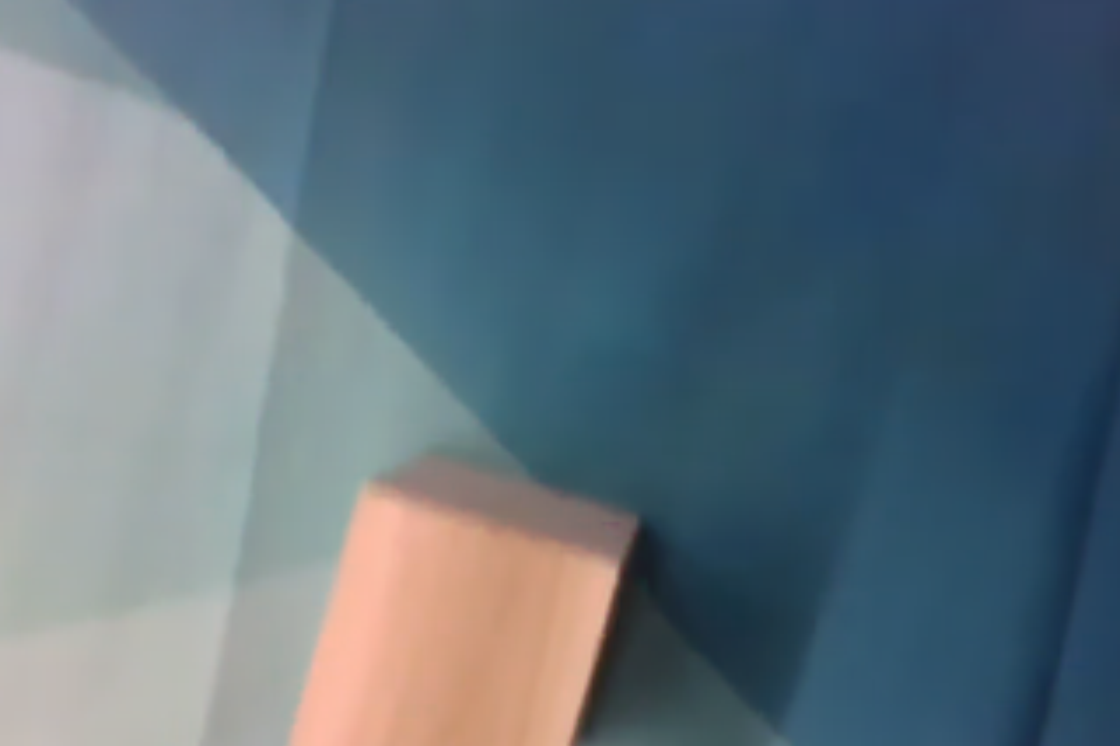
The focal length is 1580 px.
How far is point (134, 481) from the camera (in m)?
0.391
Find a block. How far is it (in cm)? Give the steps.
Pixel: (481, 565)
Edges: (335, 599), (593, 676)
Size in pixels = sqrt((593 - 335)**2 + (676 - 599)**2) = 269 px
Physical size ~ 5.7 cm
Distance from the camera = focal length * physical size / size in pixels = 1580 * 5.7 / 269 = 33.5 cm
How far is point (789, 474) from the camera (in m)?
0.386
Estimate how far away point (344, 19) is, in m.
0.381
